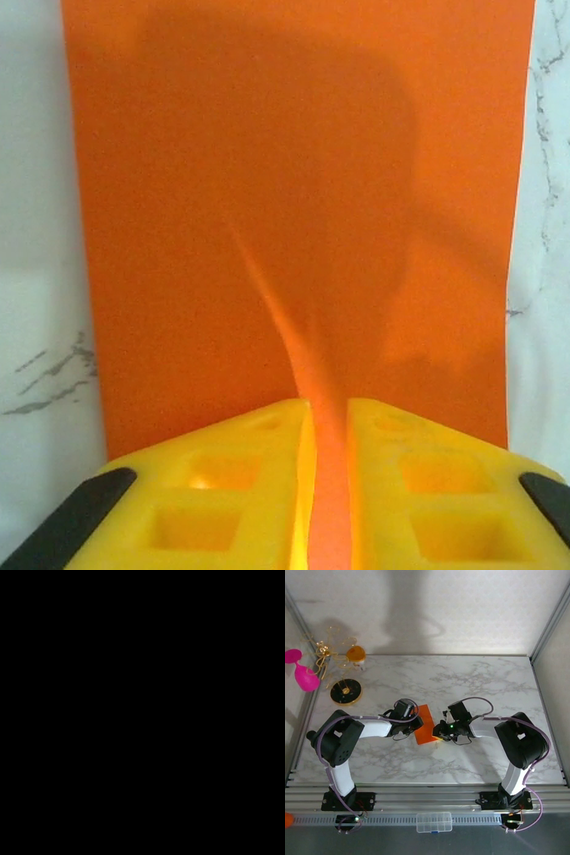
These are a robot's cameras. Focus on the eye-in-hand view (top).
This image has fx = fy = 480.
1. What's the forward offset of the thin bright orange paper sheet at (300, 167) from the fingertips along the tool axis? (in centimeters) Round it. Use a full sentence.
The axial distance from the jaws to the thin bright orange paper sheet at (300, 167) is 1 cm.
